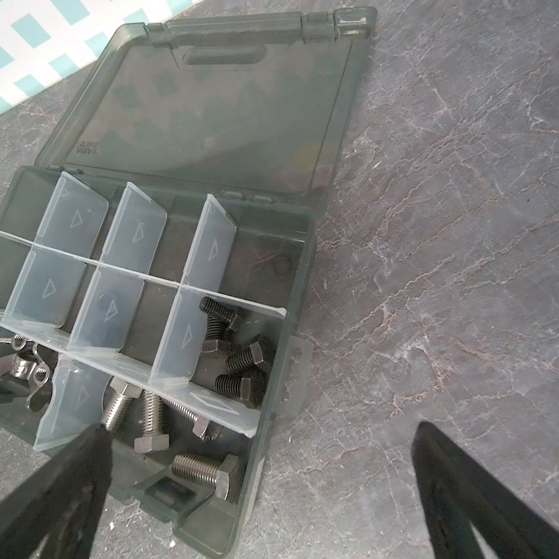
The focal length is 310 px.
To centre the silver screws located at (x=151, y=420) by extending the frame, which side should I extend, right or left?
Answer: Left.
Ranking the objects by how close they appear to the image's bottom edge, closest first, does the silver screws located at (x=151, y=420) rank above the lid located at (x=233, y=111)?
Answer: Yes.
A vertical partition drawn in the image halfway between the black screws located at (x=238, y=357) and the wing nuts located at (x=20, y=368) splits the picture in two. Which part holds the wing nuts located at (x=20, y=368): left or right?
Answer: Left.
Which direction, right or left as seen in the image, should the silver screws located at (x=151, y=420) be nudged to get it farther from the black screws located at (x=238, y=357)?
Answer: Left.
